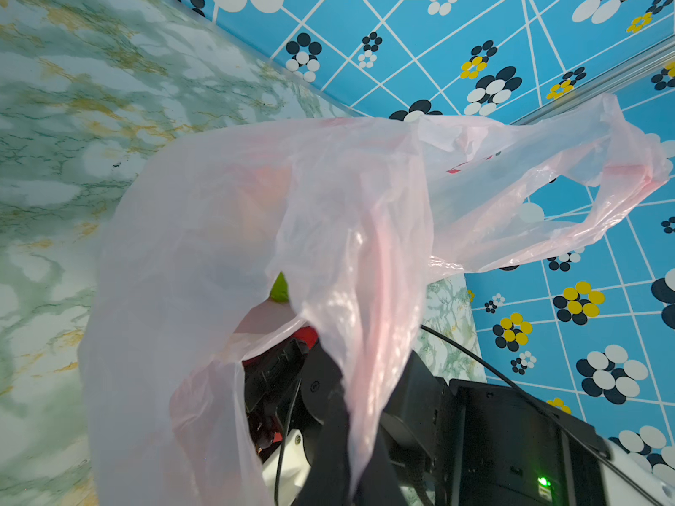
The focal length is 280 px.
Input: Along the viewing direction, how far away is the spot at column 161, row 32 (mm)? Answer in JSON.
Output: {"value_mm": 371}
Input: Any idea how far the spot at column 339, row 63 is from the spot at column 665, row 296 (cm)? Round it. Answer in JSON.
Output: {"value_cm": 79}
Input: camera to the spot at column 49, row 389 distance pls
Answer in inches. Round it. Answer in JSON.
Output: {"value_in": 9}
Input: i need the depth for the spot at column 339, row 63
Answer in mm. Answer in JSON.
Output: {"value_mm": 552}
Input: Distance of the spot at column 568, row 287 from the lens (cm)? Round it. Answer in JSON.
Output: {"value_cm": 68}
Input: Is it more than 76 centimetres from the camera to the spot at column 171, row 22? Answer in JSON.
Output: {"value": false}
